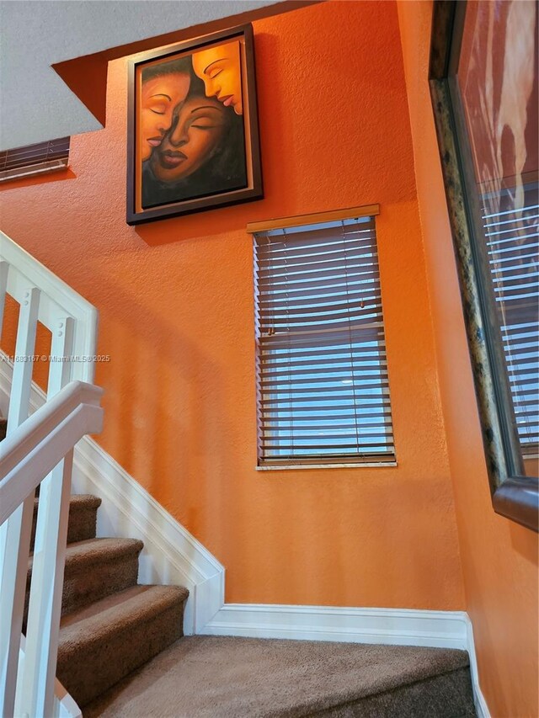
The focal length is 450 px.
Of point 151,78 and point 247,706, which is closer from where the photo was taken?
point 247,706

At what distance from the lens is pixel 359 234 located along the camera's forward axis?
2.03 m

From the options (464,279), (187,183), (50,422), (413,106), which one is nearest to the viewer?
(464,279)

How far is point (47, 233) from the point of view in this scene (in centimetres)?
249

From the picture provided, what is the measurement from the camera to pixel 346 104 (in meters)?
2.13

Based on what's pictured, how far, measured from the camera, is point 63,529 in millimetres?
1165

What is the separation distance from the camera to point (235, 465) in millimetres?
1941

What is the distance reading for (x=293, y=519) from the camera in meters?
1.83

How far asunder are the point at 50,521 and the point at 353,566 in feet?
3.72

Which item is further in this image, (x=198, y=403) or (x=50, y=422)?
(x=198, y=403)

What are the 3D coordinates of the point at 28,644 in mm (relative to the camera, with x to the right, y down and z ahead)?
(-581, 688, 1073)

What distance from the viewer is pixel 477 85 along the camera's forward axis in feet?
2.61

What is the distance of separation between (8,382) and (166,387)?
905mm

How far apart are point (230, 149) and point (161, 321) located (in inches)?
36.2

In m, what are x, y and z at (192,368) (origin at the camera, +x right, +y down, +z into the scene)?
(-0.36, 0.04, 2.10)

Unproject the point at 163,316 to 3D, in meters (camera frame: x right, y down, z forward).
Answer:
(-0.52, -0.21, 2.20)

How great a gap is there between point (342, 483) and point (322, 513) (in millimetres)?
146

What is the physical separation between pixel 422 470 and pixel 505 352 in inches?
44.7

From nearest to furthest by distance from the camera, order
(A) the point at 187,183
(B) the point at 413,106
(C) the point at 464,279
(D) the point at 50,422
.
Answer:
(C) the point at 464,279
(D) the point at 50,422
(B) the point at 413,106
(A) the point at 187,183

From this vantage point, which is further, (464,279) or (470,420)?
(470,420)

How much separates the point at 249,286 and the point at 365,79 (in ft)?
3.72

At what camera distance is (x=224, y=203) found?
85.8 inches

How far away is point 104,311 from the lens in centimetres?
230
